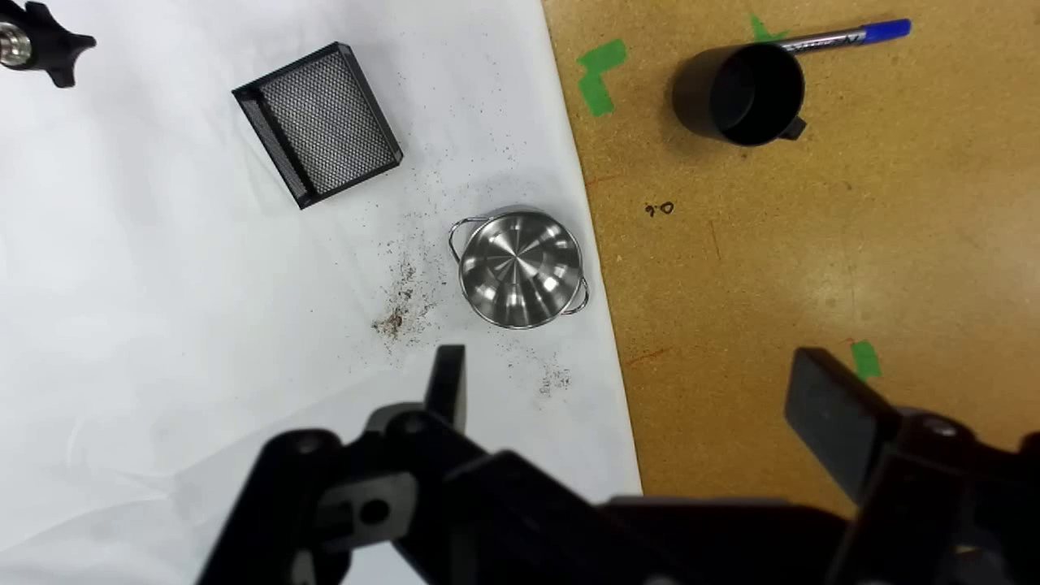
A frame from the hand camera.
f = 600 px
### How far from the camera would you say the silvery pot is?
61.1 cm

### For a two-finger grasp, how wide is the silvery pot?
12.8 cm

### Please report the distance between the lens and the white cloth.
61.6 cm

